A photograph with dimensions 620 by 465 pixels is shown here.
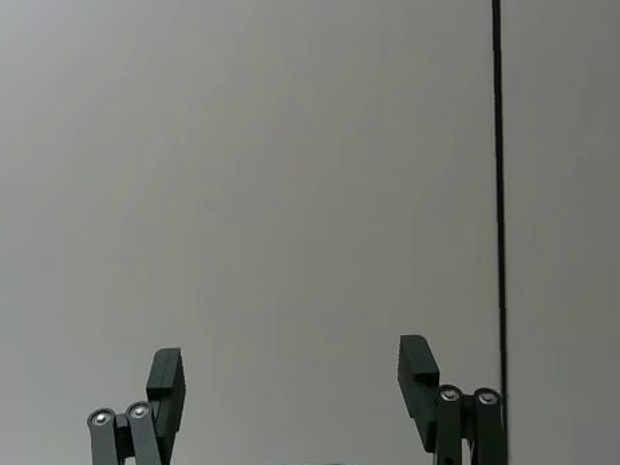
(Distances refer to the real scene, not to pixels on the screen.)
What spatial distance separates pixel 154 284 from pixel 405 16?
27.0 cm

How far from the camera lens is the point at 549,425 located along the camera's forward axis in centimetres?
35.4

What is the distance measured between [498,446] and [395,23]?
0.846 feet

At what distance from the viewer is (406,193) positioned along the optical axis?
33.8 cm

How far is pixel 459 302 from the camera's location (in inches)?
13.53

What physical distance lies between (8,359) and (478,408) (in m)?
0.487

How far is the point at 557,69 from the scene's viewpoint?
0.298 meters

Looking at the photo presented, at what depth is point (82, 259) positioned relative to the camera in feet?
1.421

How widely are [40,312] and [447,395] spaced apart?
42.6 cm

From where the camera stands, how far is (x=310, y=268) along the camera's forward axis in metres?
0.371

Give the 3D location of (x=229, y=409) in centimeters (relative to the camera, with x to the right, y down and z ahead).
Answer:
(-6.4, 14.1, 42.5)

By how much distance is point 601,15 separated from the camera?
286mm

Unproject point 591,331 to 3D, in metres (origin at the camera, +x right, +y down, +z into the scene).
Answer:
(0.169, 0.059, 0.330)

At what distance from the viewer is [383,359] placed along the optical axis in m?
0.370

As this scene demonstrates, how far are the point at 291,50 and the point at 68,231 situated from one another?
242 millimetres

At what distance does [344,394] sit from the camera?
387mm

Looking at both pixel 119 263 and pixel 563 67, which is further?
pixel 119 263

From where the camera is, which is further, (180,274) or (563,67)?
(180,274)

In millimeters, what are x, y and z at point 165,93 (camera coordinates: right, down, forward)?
(-105, -101, 372)

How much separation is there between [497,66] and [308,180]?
13.5 centimetres
